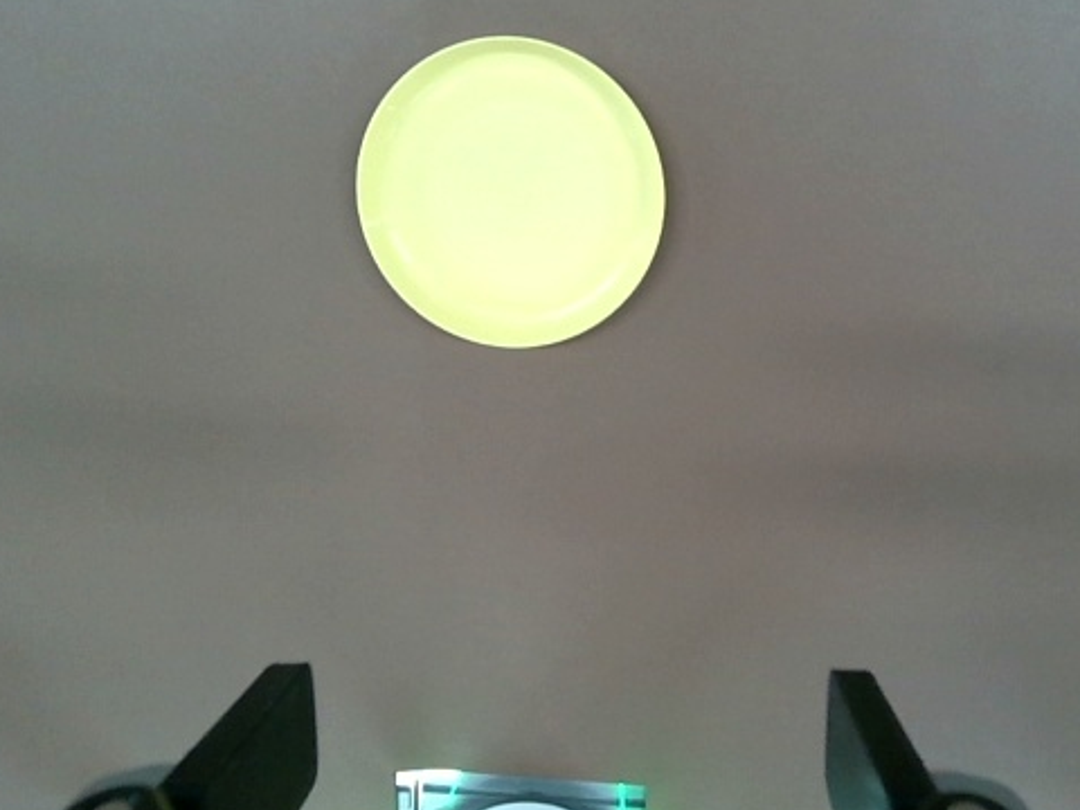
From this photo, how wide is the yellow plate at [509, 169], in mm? My estimate is 185 millimeters.
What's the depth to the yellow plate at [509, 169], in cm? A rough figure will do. 53 centimeters or so.
